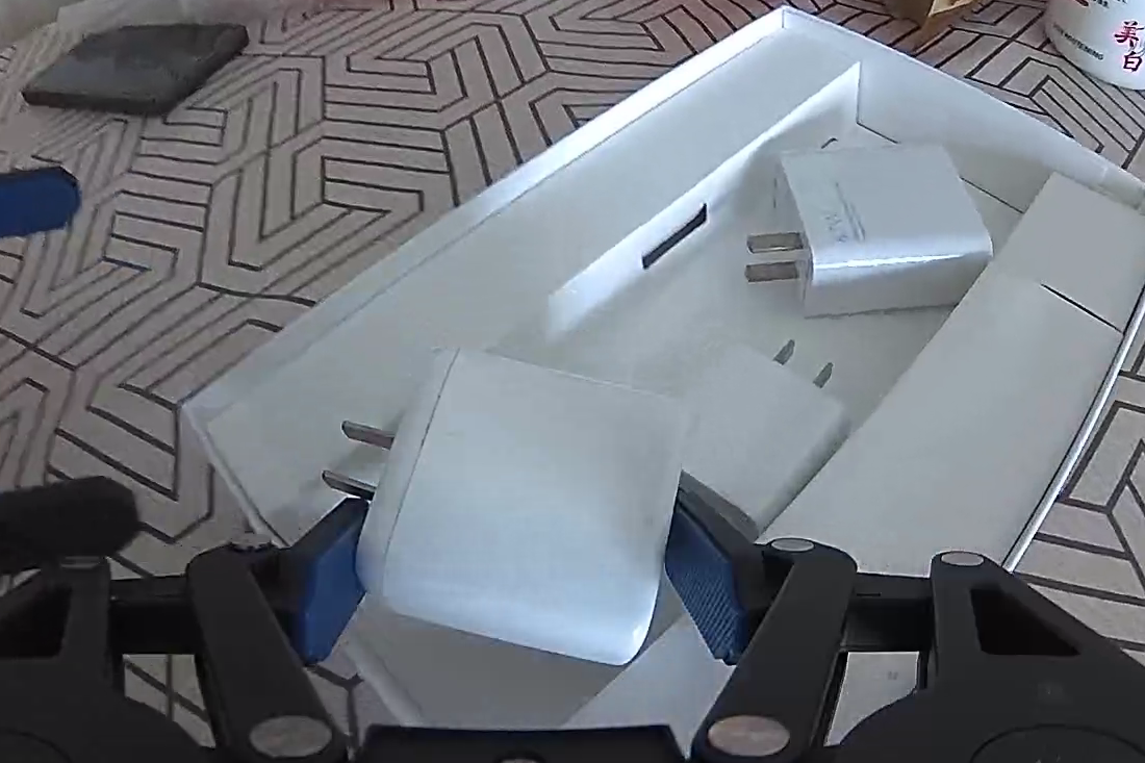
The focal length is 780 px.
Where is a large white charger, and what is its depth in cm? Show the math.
Location: (517, 517)
Endpoints: (385, 470), (666, 538)
Apparent size = √((666 - 385)² + (538 - 470)²) = 289 px
Physical size ≈ 4.9 cm
Distance = focal length × physical size / apparent size = 780 × 4.9 / 289 = 13.2 cm
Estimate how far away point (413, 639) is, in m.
0.179
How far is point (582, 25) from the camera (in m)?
0.360
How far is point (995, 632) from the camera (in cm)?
7.3
